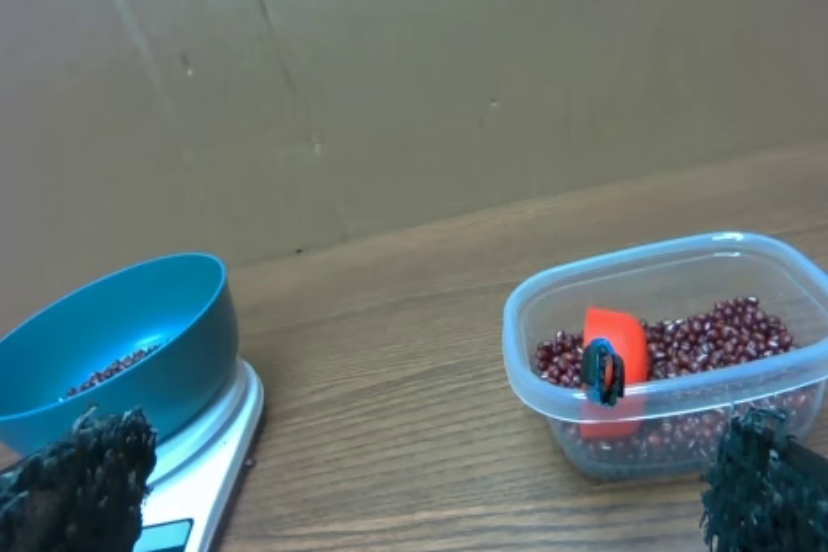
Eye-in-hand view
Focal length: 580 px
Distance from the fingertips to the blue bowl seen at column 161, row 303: 42 cm.
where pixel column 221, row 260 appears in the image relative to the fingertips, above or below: Above.
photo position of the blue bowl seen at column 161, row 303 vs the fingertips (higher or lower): Higher.
